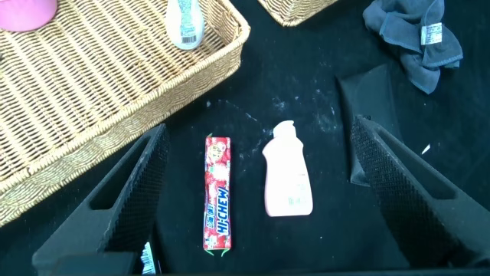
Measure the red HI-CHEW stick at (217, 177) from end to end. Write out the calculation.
Physical size: about 12.5 cm
Edge pixels: (217, 137), (217, 249)
Size in pixels = 249 - 137 = 112 px
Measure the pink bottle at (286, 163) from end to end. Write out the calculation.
Physical size: about 11.6 cm
Edge pixels: (284, 120), (289, 215)
Size in pixels = sqrt((289 - 284)^2 + (215 - 120)^2) = 95 px
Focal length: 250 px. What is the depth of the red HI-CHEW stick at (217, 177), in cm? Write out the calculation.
Distance from the camera = focal length * physical size / size in pixels = 250 * 12.5 / 112 = 27.9 cm
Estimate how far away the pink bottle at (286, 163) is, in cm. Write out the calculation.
Distance from the camera = focal length * physical size / size in pixels = 250 * 11.6 / 95 = 30.5 cm
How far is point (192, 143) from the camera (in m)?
0.311
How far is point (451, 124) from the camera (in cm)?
37.8
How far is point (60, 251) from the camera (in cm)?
6.3
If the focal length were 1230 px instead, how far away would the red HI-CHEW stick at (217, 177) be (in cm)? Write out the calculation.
Distance from the camera = focal length * physical size / size in pixels = 1230 * 12.5 / 112 = 137.3 cm
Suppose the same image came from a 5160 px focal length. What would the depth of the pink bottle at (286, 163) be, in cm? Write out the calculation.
Distance from the camera = focal length * physical size / size in pixels = 5160 * 11.6 / 95 = 630.1 cm
